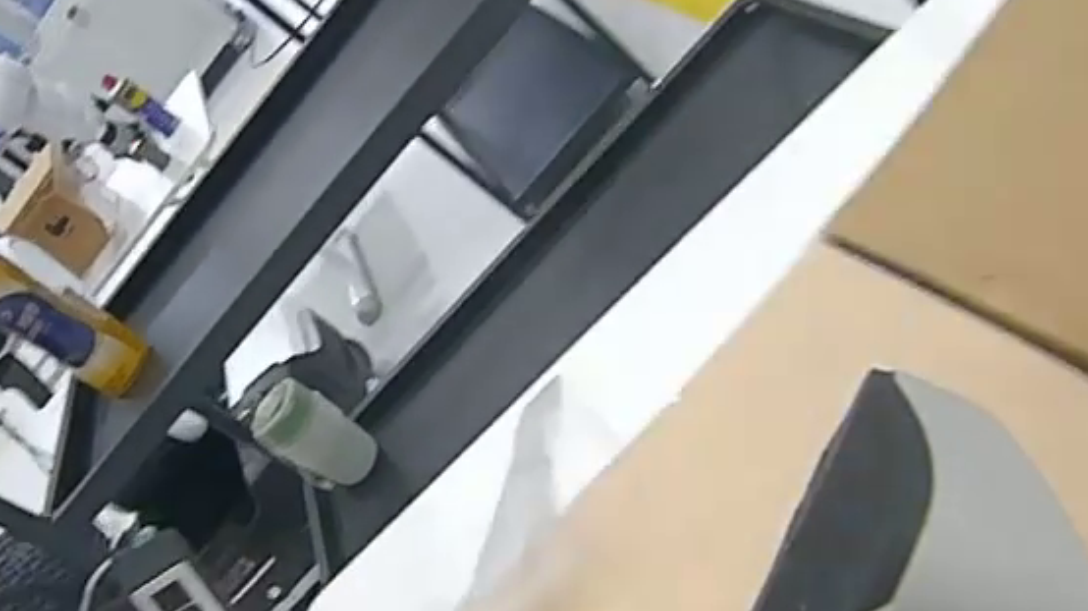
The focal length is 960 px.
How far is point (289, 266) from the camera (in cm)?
69.5
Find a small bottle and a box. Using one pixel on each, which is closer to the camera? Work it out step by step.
Small bottle: pixel (295, 419), depth ≈ 103.6 cm
Box: pixel (42, 211), depth ≈ 173.2 cm
Compare the depths: 103.6 < 173.2
Answer: small bottle
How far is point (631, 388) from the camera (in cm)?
54.8
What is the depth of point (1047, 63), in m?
0.230
